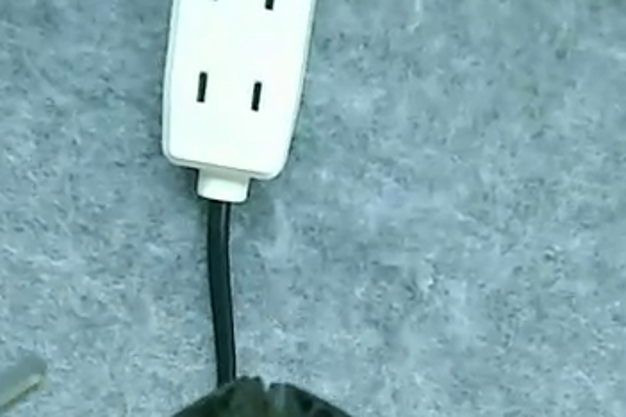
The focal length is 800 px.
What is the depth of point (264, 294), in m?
0.204
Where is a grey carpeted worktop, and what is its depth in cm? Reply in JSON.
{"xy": [591, 148], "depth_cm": 19.8}
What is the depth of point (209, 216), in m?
0.198
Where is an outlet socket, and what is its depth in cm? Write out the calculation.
Pixel: (243, 57)
Edge pixels: (166, 61), (304, 80)
Span in pixels = sqrt((304 - 166)^2 + (80 - 61)^2) = 139 px
Actual span: about 3.1 cm
Depth = focal length * actual span / span in pixels = 800 * 3.1 / 139 = 17.8 cm
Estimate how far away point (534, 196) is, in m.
0.199
